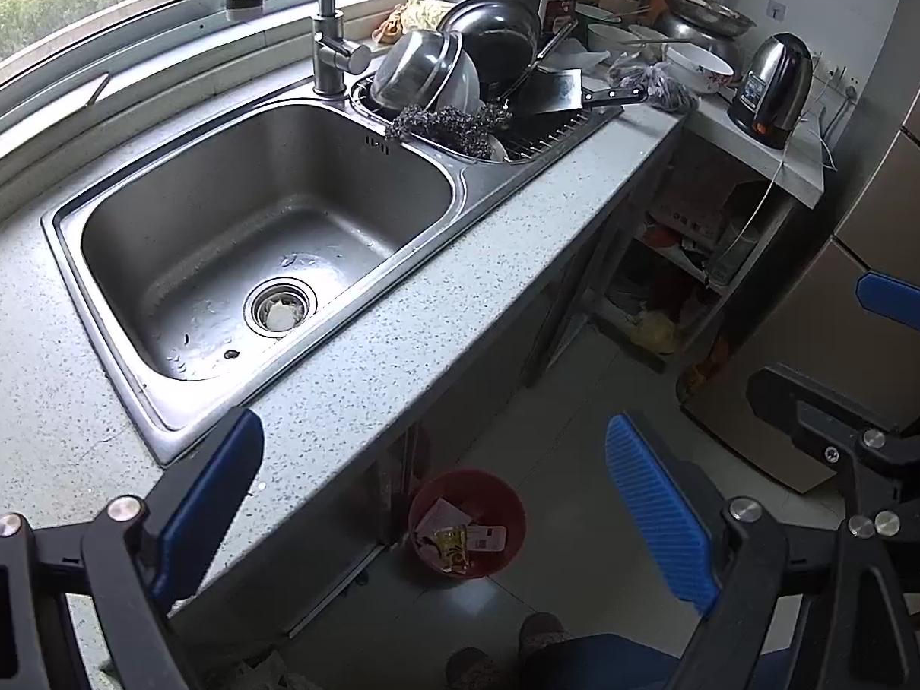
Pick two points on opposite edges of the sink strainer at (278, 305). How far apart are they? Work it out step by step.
Actual size ~ 10.0 cm
Edge pixels: (249, 325), (308, 285)
Apparent size = sqrt((308 - 249)**2 + (325 - 285)**2) = 71 px
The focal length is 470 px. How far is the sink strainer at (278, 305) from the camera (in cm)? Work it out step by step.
Distance = focal length * actual size / apparent size = 470 * 10.0 / 71 = 66.2 cm
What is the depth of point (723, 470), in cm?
102.9
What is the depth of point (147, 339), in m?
0.533
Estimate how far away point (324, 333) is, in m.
0.358
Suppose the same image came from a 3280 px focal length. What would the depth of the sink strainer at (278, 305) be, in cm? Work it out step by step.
Distance = focal length * actual size / apparent size = 3280 * 10.0 / 71 = 462.0 cm
